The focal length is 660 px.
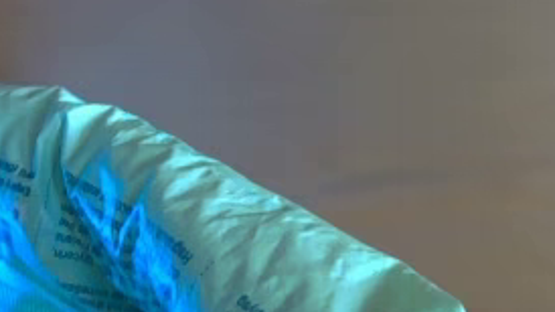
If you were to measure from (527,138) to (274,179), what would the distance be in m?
0.08

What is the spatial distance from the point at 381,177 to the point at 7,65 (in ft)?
0.41

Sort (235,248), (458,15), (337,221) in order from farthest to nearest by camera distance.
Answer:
1. (337,221)
2. (458,15)
3. (235,248)

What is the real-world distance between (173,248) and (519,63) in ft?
0.43

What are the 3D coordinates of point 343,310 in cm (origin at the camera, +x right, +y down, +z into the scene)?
(0.7, 1.7, 7.2)

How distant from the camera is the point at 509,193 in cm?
19.1

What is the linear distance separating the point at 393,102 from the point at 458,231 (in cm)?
4.5

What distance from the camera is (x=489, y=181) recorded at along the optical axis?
7.54 inches

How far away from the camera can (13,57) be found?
8.40 inches

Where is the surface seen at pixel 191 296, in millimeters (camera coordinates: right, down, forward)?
(-10, 17, 79)

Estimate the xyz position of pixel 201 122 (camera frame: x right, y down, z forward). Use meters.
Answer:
(-0.023, -0.010, 0.206)

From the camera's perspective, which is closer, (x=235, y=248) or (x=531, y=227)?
(x=235, y=248)

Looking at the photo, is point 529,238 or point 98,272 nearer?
point 98,272

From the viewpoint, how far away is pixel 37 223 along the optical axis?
0.10 m

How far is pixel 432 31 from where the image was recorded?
18.4 centimetres

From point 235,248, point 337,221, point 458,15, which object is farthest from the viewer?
point 337,221

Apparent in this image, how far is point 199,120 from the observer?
0.21 metres

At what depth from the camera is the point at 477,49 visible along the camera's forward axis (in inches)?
7.19

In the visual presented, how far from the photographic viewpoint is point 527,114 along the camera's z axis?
185 mm

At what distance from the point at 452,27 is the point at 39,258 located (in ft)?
0.42

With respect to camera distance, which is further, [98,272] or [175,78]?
[175,78]

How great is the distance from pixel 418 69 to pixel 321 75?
28mm

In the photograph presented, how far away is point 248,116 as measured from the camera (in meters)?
0.20
